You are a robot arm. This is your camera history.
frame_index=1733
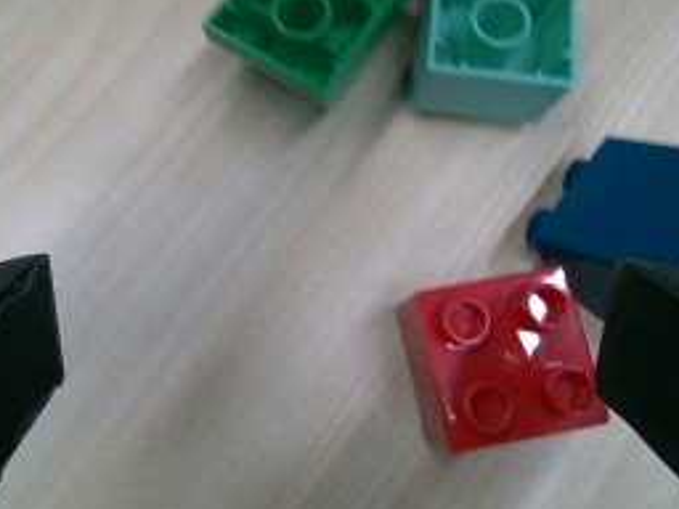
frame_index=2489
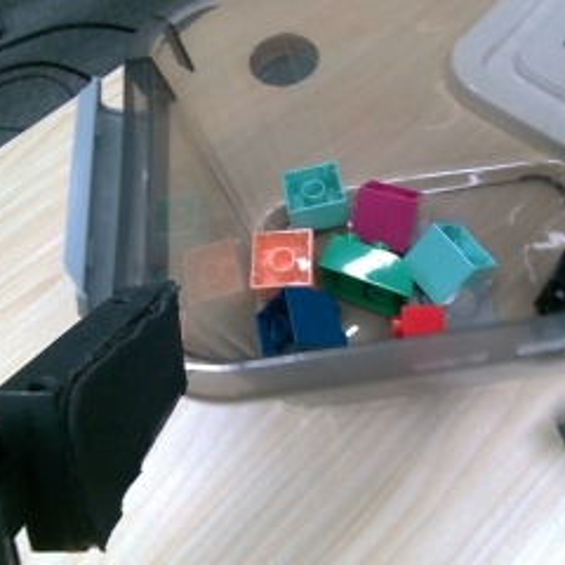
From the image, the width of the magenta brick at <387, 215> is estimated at 0.033 meters.
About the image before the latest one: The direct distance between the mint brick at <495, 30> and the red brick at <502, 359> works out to 0.076 meters.
